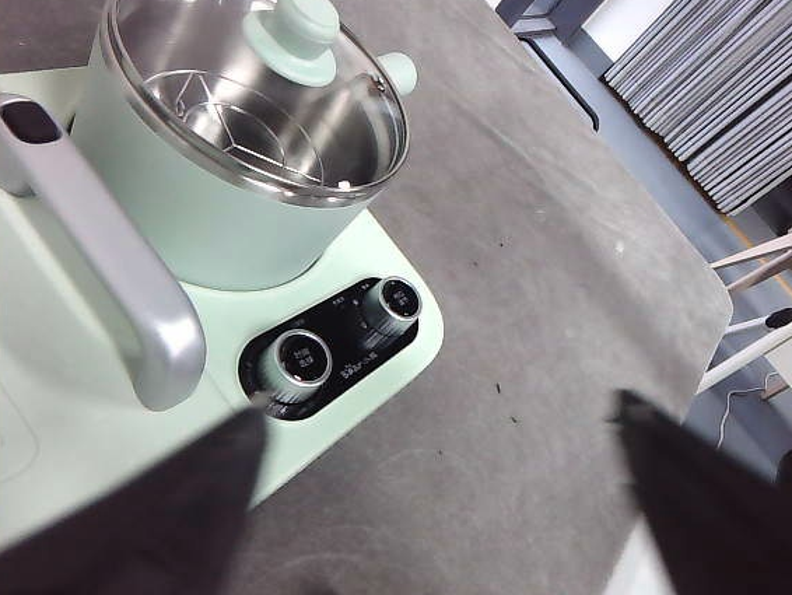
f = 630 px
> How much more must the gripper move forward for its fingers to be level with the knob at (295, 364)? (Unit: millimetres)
About 174 mm, forward only.
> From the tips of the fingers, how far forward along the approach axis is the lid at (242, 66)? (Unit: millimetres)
The lid at (242, 66): 222 mm.
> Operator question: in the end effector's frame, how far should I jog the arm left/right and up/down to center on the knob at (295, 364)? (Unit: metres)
Move 0.075 m to the left and 0.089 m down.
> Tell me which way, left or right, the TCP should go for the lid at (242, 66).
It's left for the lid at (242, 66).
